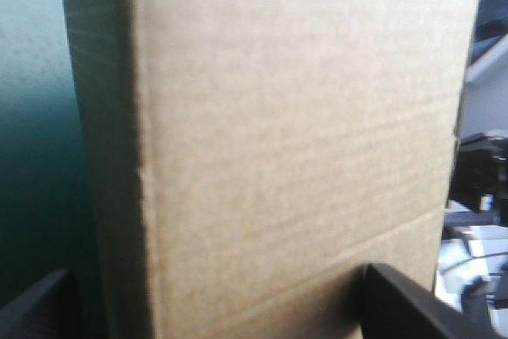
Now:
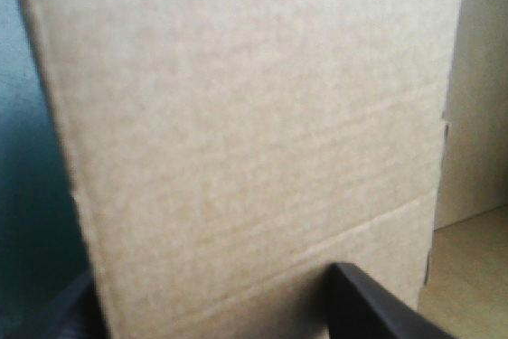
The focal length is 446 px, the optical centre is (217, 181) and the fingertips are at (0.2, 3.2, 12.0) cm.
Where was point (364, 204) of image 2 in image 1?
[389, 212]
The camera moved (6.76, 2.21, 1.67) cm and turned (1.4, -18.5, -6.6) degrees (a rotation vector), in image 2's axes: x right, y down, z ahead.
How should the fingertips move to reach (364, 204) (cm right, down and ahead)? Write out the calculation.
Same point in image 1: (389, 212)
Lens distortion: small
Corrected for the turn = (389, 212) rotated by (-1.4, 18.5, 6.6) degrees = (579, 264)
Shift in x = 579 − 364 = 215 px
Pixels from centre = 579 − 217 = 362 px
Depth = (focal length × move right − pixels from centre × move ahead) / shift = (446 × 6.76 − 362 × 1.67) / 215 = (3014.96 − 604.54) / 215 = 2410.42 / 215 = 11.2 cm
Right of the camera = (x − centre x) × depth / focal length = (364 − 217) × 11.2 / 446 = 3.7 cm
Down from the camera = (y − centre y) × depth / focal length = (204 − 181) × 11.2 / 446 = 0.6 cm
From the fingertips = (right, down, depth) − fingertips = (3.7, 0.6, 11.2) − (0.2, 3.2, 12.0) = (3.5, -2.6, -0.8) cm
If I closed now, would that point be between the fingertips? no
